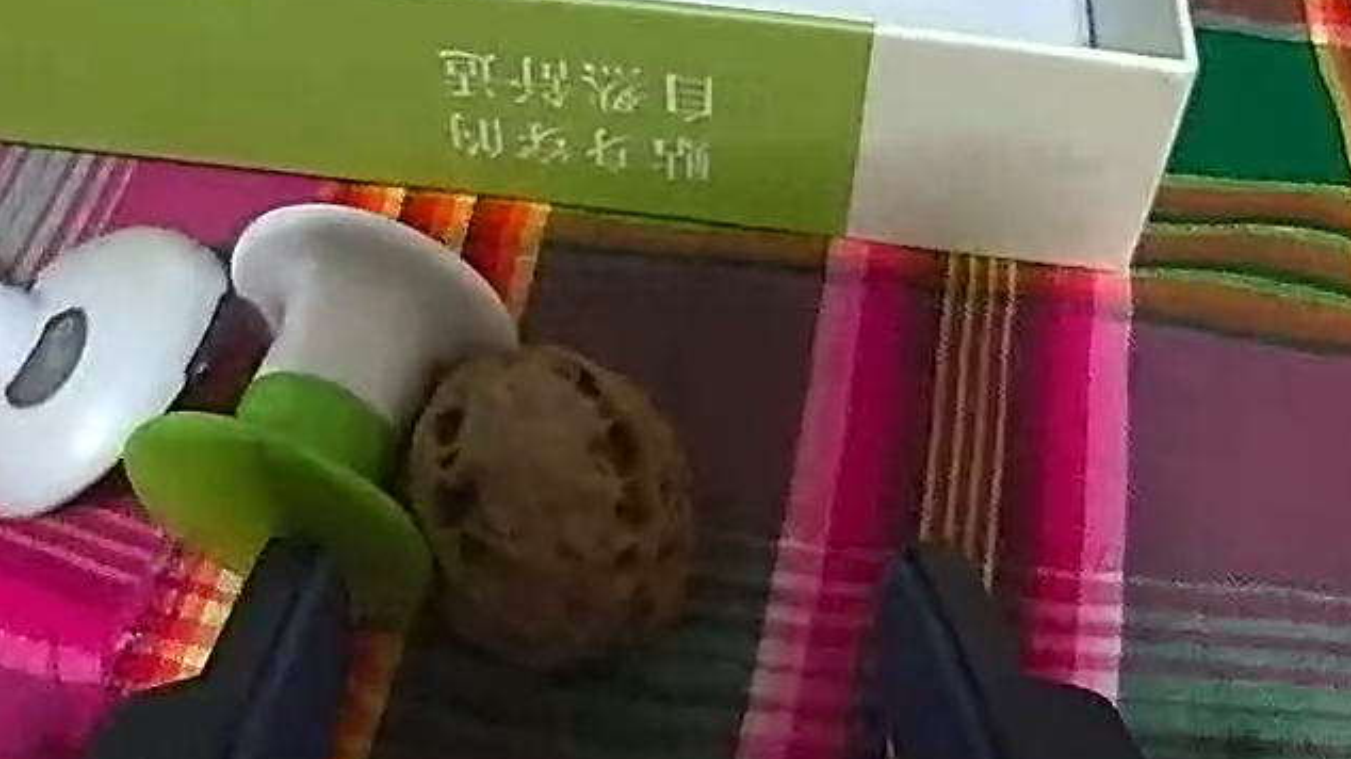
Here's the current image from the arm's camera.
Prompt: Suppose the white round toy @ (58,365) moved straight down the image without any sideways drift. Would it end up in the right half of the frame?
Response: No.

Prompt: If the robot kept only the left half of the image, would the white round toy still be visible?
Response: Yes.

